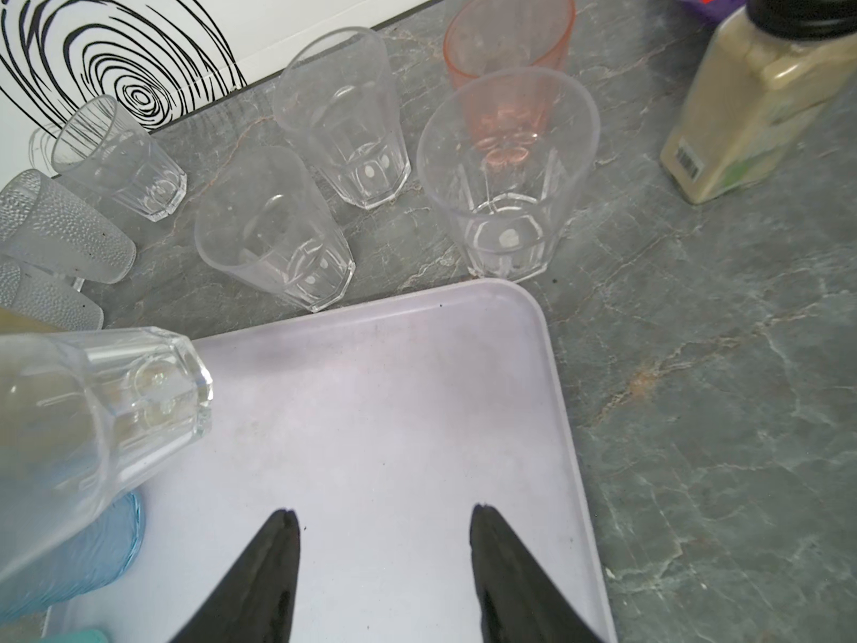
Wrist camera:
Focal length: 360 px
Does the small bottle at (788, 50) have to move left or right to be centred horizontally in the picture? Left.
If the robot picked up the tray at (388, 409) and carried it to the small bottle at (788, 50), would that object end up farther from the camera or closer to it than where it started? Closer.
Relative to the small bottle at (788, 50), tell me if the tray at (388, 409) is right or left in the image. Left.
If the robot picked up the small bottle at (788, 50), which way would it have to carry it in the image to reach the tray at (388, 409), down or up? Down.
